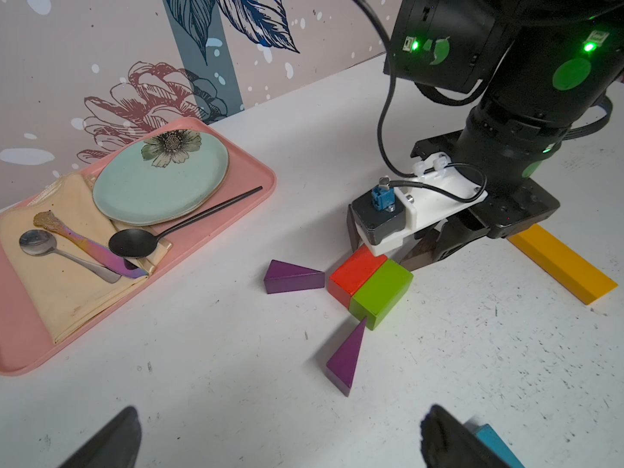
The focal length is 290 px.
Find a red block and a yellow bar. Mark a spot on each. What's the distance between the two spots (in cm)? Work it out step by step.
Red block: pixel (355, 272), depth ≈ 29.4 cm
Yellow bar: pixel (553, 255), depth ≈ 29.9 cm
Difference across the image ≈ 20.6 cm
Depth difference = 29.9 − 29.4 = 0.5 cm
Total distance = √(difference across the image² + depth difference²) = √(20.6² + 0.5²) = 20.6 cm
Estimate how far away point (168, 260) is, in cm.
36.0
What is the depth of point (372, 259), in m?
0.301
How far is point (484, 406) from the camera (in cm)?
24.2
